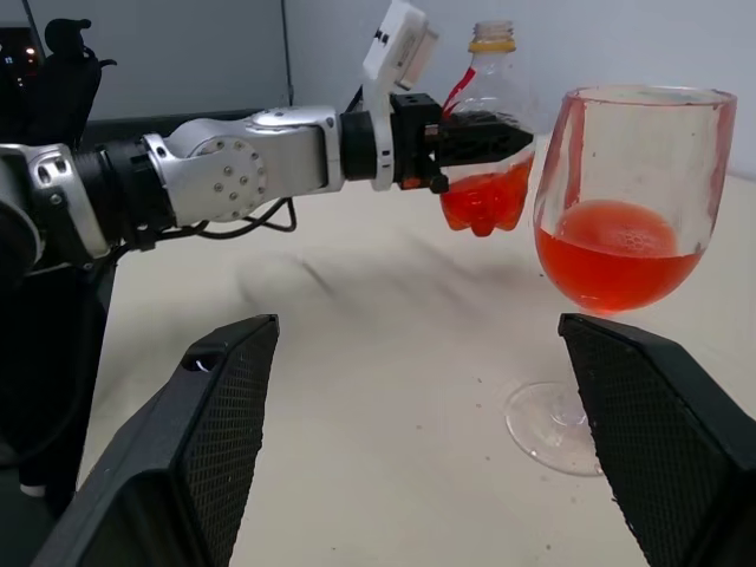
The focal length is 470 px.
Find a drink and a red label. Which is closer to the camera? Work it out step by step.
Drink: at (610, 256), depth ≈ 18.6 cm
Red label: at (468, 77), depth ≈ 33.3 cm
Compare the depths: 18.6 < 33.3
Closer: drink
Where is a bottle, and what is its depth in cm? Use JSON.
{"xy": [484, 200], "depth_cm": 34.8}
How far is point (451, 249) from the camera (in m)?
0.460
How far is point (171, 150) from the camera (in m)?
0.282
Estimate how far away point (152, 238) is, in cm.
28.9
